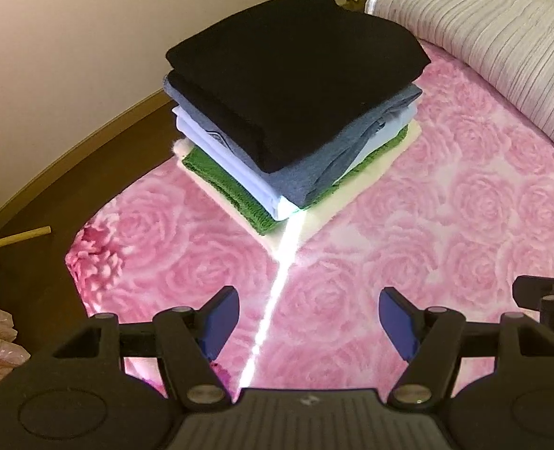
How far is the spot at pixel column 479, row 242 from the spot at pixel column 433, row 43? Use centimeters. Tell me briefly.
Roughly 47.1 cm.
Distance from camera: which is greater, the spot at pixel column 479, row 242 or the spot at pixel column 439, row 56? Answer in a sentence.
The spot at pixel column 439, row 56 sits farther back.
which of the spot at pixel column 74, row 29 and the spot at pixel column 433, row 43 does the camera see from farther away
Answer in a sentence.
The spot at pixel column 74, row 29 is deeper.
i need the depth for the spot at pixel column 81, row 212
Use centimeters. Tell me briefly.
Roughly 119.8 cm.
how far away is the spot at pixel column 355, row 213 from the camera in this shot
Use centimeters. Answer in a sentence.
I'd estimate 49.4 cm.
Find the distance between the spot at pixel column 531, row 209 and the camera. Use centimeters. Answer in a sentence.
It's 49.1 cm away.
